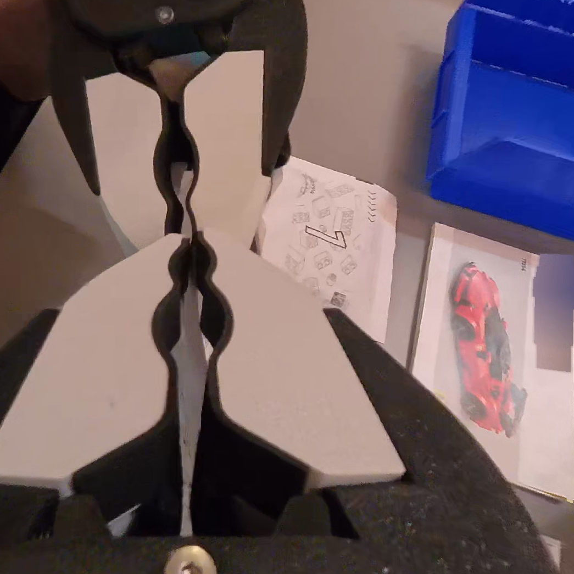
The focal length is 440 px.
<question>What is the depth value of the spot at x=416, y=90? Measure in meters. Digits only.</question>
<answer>0.485</answer>
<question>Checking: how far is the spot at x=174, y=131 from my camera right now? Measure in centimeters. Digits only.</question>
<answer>15.1</answer>
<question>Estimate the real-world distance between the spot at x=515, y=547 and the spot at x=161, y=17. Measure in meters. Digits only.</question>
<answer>0.158</answer>
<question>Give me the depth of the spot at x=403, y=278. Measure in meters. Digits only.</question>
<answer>0.410</answer>
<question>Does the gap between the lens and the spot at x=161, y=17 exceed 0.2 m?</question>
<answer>No</answer>
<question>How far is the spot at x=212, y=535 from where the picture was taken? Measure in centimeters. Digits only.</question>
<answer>30.5</answer>
